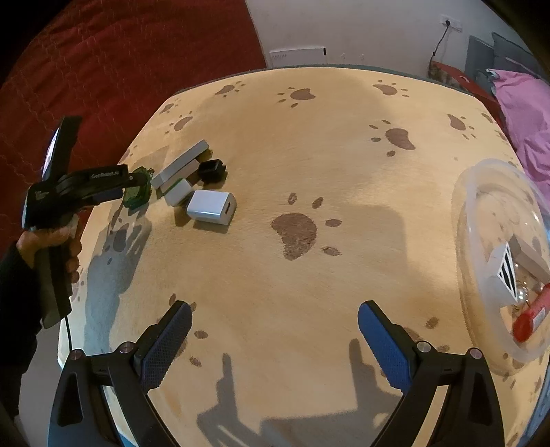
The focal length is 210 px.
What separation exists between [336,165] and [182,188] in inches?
6.31

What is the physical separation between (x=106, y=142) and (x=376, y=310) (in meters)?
0.523

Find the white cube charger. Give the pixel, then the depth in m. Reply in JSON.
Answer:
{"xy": [211, 207], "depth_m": 0.192}

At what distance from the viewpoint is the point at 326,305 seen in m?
0.157

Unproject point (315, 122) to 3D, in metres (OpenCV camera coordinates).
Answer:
(0.050, -0.155, 0.238)

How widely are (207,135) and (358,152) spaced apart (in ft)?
0.706

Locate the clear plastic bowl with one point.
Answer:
(481,192)

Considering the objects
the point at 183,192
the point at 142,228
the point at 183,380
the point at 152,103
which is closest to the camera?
the point at 183,380

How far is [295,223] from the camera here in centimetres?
18.9

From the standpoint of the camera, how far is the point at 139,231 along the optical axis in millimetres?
234

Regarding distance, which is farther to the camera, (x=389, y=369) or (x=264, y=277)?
(x=264, y=277)

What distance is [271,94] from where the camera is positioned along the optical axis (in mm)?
289

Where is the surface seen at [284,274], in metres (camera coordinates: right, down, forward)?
(0.006, 0.026, 0.174)

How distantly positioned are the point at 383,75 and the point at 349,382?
1.530ft

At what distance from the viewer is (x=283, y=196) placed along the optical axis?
204 mm

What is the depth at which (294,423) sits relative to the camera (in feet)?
0.403

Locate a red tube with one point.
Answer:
[529,317]

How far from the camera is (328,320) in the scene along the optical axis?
0.152 metres

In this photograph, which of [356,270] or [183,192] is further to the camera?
[183,192]

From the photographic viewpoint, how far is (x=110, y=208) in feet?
0.911
